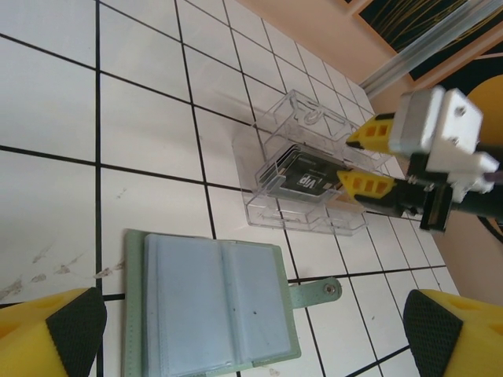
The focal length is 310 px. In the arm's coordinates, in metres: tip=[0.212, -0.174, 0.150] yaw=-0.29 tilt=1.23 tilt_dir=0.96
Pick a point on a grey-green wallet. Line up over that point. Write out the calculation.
Grey-green wallet: pixel (212, 302)
Going straight down, the gripper lands at: (93, 359)
Gap right in the image ≈ 0.072 m
Gap up in the image ≈ 0.045 m
Image right, in the arm's axes = (cos(yaw), sin(yaw)) = (cos(-0.29), sin(-0.29)) = (0.958, -0.286)
Image up, in the arm's axes = (-sin(yaw), cos(yaw)) = (0.286, 0.958)
Move = gap right × image right + gap up × image up = 0.072 × (0.958, -0.286) + 0.045 × (0.286, 0.958) = (0.082, 0.023) m
Goal = tip + move = (0.212, -0.174) + (0.082, 0.023) = (0.294, -0.151) m
Distance to move = √(0.082² + 0.023²) = 0.085 m
Already lined up (within 0.02 m)? 0.085 ≥ 0.02, so no
